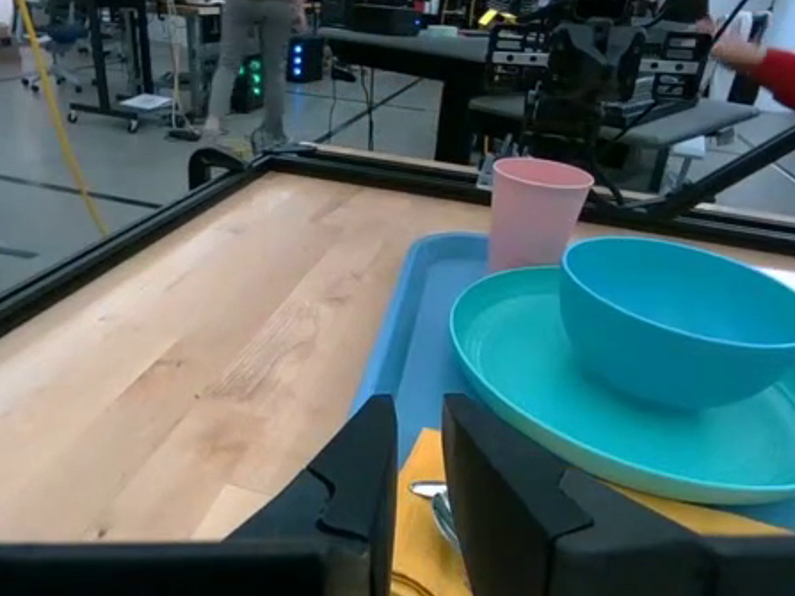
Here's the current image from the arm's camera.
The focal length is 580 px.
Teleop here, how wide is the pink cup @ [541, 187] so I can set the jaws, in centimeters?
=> A grasp on the pink cup @ [541, 187] requires a jaw opening of about 6.7cm.
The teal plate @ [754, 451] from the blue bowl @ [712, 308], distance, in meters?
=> The estimated distance from the blue bowl @ [712, 308] to the teal plate @ [754, 451] is 0.103m.
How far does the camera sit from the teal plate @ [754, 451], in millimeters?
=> The estimated depth of the teal plate @ [754, 451] from the camera is 347mm.
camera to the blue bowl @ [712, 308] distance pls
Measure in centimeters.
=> The distance from the camera to the blue bowl @ [712, 308] is 40.2cm.
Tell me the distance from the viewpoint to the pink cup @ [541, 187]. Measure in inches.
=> In this image, the depth of the pink cup @ [541, 187] is roughly 17.8in.
